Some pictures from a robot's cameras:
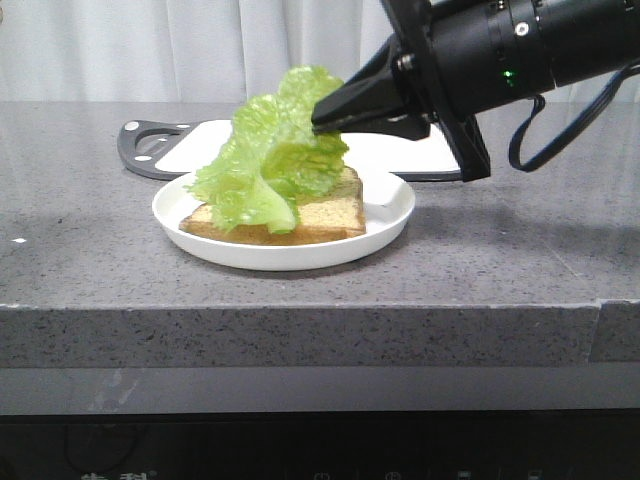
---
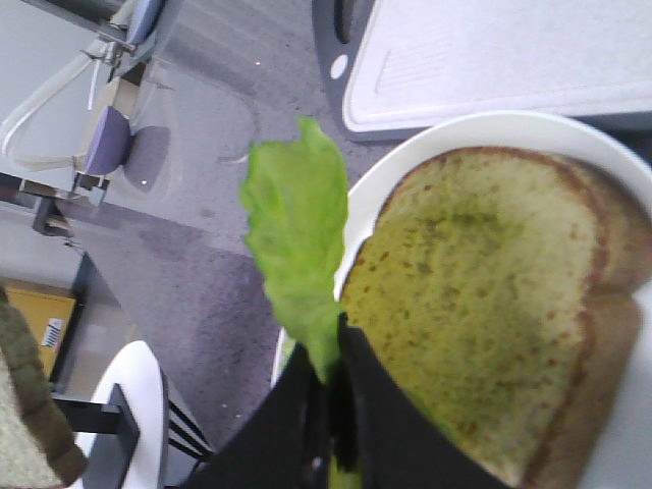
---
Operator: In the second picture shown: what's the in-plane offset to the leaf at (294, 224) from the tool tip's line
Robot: 9 millimeters to the left, 36 millimeters up
